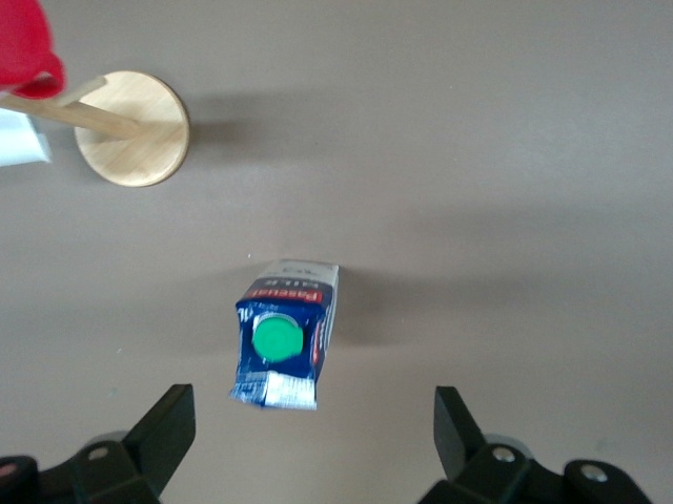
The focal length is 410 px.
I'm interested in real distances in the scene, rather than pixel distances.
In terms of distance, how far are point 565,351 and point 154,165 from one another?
53.2cm

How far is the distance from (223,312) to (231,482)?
0.764ft

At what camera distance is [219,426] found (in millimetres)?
518

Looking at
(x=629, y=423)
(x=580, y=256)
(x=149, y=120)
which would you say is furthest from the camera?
(x=629, y=423)

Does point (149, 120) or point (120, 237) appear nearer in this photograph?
point (149, 120)

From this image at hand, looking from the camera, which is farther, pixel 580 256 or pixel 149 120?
pixel 580 256

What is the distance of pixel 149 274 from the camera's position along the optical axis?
48.5 cm

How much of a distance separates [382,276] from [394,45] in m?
0.257

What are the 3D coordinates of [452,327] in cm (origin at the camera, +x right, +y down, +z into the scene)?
(13.6, 8.5, 49.1)

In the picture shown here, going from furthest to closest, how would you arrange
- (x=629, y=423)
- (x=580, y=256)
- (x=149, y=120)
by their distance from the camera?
(x=629, y=423), (x=580, y=256), (x=149, y=120)

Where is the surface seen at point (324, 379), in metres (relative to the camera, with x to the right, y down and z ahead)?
(-0.019, 0.153, 0.504)

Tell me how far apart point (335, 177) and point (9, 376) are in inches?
18.83

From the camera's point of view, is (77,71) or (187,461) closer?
(77,71)

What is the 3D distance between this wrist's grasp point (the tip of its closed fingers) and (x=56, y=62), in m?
0.227

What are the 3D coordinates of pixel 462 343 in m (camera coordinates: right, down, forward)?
(0.149, 0.106, 0.494)

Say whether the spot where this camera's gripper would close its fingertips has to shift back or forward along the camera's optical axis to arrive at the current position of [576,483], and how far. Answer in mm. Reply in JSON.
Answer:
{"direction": "back", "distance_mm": 70}

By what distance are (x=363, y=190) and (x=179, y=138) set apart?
0.213 m

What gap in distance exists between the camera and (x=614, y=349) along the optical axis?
493 millimetres

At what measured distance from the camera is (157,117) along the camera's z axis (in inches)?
17.53

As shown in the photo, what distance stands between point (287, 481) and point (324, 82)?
496 mm

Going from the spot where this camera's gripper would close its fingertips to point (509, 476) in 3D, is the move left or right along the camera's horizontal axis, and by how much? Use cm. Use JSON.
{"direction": "right", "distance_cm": 5.1}

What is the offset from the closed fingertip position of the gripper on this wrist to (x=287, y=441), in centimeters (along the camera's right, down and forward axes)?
(-5.7, 17.5, 35.5)

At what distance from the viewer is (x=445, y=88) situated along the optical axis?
0.446m

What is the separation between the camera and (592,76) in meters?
0.442

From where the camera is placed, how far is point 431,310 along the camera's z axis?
48.8 centimetres

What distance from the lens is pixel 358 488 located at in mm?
530

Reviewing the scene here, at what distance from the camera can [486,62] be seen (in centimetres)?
44.1
